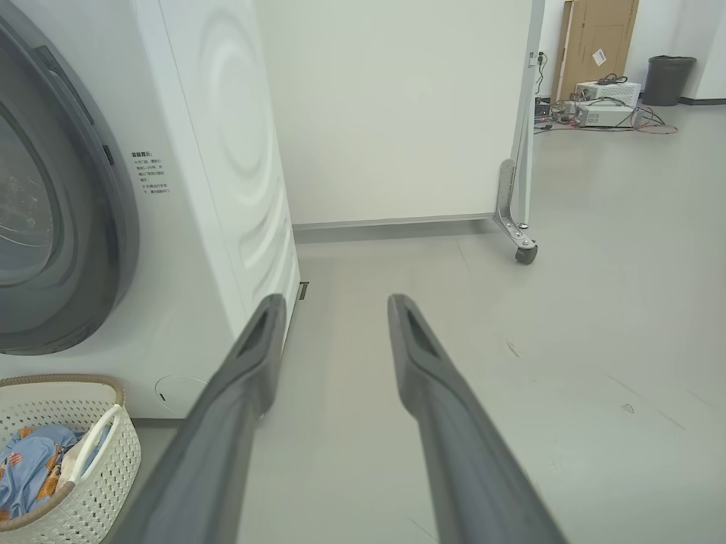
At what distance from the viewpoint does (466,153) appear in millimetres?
987

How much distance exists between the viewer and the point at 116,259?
1.199 feet

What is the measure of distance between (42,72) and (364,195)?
2.659ft

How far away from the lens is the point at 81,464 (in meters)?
0.387

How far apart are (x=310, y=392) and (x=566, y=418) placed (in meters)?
0.408

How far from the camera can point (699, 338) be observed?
0.740 metres

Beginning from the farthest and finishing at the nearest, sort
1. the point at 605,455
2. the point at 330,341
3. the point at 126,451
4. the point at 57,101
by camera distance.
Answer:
1. the point at 330,341
2. the point at 605,455
3. the point at 126,451
4. the point at 57,101

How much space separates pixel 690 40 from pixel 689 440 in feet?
9.637

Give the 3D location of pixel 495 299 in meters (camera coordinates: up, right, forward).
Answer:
(-0.060, 0.291, 0.866)

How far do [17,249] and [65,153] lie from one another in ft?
0.781

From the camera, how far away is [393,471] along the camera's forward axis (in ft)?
1.762

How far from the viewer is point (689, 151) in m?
1.661

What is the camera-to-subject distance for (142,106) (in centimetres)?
32.7

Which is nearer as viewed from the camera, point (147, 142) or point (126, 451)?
point (147, 142)

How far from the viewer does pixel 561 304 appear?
0.843 meters

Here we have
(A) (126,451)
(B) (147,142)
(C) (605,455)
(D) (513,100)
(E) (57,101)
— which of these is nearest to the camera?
(E) (57,101)

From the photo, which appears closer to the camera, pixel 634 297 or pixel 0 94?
pixel 0 94

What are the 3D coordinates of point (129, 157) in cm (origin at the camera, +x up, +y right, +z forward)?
(11.7, -23.7, 35.1)

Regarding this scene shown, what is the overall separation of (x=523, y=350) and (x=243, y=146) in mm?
611

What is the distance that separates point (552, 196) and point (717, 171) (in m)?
0.671

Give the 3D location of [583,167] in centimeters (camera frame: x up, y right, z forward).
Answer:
(41.8, 87.0, 156.4)

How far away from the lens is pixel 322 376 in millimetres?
691
